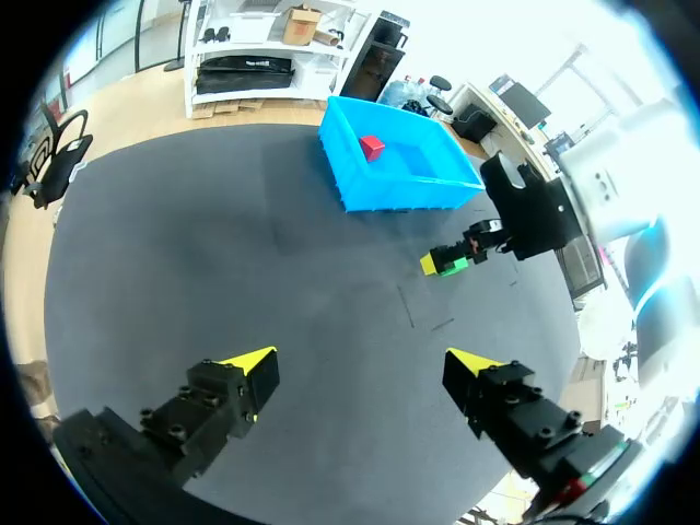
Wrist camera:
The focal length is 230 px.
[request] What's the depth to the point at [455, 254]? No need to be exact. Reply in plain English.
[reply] The point at [455, 254] lies at roughly 9 in from the camera.
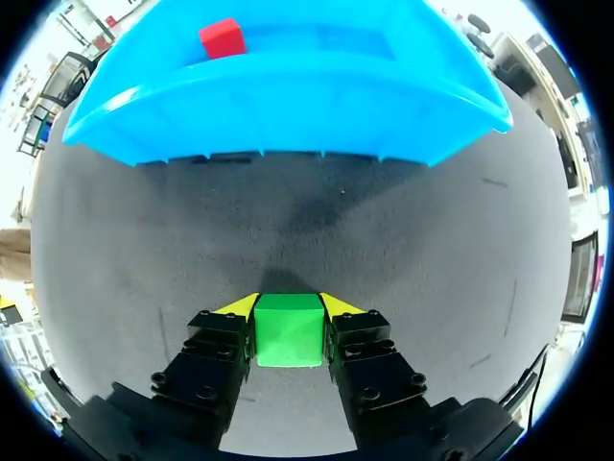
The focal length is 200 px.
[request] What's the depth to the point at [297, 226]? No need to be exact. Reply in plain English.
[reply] The point at [297, 226] lies at roughly 4 in from the camera.
